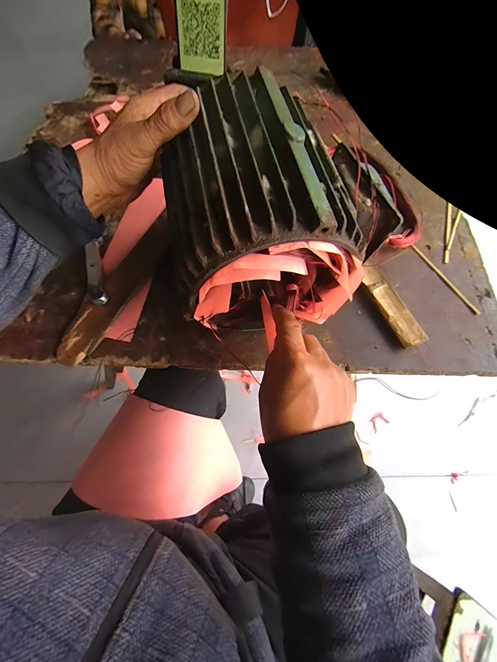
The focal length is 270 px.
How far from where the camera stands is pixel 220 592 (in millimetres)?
319

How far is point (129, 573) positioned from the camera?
199 mm

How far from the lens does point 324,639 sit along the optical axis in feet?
0.597

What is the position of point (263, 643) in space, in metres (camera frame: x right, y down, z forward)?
(0.017, 0.363, 0.318)

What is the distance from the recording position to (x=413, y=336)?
1.121ft

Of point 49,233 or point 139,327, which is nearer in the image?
point 49,233

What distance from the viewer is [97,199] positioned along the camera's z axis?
28.2 cm

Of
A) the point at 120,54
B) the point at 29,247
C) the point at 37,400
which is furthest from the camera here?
the point at 37,400

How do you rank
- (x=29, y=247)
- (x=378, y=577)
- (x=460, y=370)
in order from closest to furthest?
(x=378, y=577)
(x=29, y=247)
(x=460, y=370)

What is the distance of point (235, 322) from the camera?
1.068 feet

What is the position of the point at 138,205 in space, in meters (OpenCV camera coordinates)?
(-0.170, -0.192, 0.421)

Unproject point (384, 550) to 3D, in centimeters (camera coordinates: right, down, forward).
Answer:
(9.6, 15.6, 19.4)

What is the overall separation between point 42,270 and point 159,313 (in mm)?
133

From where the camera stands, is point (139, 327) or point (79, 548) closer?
point (79, 548)

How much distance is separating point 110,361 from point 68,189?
194 mm

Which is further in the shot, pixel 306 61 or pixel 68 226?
pixel 306 61

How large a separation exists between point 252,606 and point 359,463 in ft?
0.854

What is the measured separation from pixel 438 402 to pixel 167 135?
112.1 cm

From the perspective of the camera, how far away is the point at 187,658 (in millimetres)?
169

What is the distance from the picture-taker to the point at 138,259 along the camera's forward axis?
0.390m

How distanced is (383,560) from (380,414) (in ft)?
2.654

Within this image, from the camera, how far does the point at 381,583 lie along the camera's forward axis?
186 millimetres

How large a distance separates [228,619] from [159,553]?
72mm
